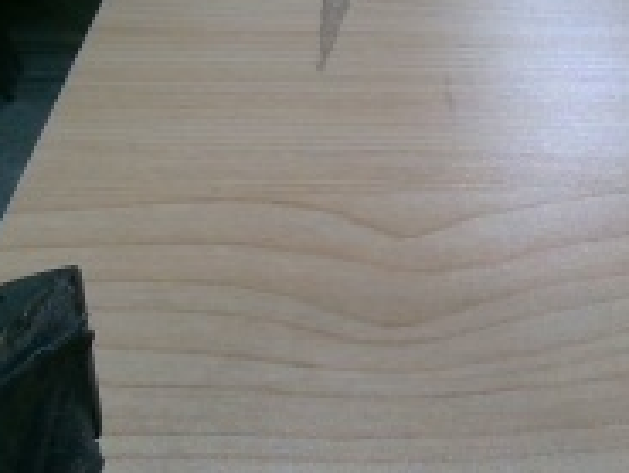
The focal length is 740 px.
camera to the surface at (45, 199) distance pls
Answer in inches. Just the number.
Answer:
7.1
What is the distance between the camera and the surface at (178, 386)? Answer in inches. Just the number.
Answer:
5.5
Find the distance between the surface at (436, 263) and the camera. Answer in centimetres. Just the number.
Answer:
15.7
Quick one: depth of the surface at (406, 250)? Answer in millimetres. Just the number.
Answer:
160
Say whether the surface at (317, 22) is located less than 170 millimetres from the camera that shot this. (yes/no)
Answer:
no
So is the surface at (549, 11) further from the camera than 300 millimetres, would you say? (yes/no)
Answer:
no
